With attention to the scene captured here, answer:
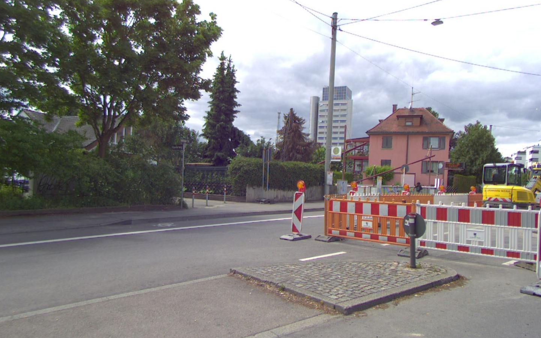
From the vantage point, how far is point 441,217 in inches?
307

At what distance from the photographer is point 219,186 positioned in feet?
72.7

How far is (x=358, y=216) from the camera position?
12066mm

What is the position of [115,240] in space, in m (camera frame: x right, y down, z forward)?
(-3.47, 1.54, 7.99)

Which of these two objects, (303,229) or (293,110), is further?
(293,110)

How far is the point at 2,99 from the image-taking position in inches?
429

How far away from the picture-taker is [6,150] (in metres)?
10.3

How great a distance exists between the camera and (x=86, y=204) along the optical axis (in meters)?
12.7

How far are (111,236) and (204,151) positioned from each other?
17687mm

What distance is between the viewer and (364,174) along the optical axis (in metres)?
41.9

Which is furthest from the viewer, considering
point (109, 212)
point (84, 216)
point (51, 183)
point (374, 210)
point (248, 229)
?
point (51, 183)

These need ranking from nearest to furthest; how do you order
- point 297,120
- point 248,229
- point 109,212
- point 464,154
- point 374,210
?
point 374,210, point 248,229, point 109,212, point 297,120, point 464,154

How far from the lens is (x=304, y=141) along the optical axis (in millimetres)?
26884

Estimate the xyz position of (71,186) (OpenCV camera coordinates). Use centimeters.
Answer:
(-862, 70, 1536)

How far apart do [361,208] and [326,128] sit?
16.0 m

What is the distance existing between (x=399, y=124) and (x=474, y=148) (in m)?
19.0

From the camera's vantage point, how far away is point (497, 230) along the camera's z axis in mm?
12283

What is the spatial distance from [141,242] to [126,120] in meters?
11.4

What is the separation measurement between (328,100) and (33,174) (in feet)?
57.3

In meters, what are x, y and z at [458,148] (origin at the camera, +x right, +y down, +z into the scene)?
(29.81, -3.15, 61.43)

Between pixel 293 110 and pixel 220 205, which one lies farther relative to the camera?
pixel 293 110

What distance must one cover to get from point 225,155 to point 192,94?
1116 centimetres

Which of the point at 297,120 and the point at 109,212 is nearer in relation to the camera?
the point at 109,212
